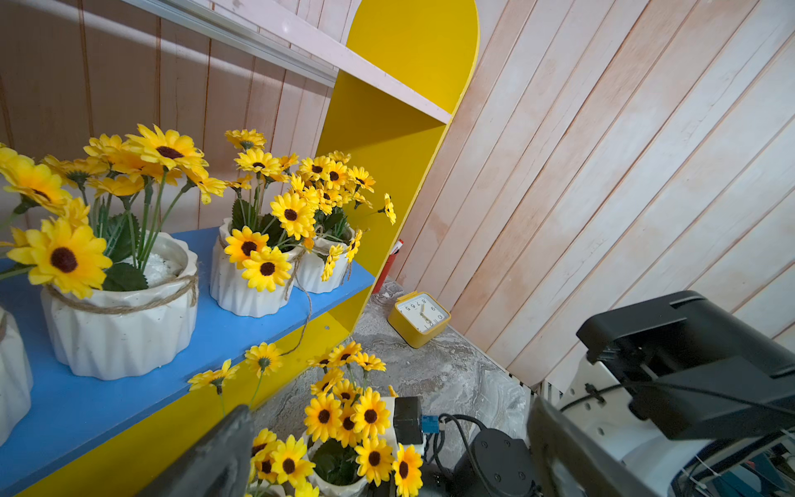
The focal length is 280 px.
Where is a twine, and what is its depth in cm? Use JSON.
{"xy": [191, 280], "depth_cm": 22.3}
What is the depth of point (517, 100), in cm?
62.4
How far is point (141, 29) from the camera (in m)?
0.355
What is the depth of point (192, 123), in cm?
45.5
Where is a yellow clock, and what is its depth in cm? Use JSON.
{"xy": [417, 318], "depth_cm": 62.8}
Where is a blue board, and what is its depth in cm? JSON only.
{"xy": [84, 409], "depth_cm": 19.4}
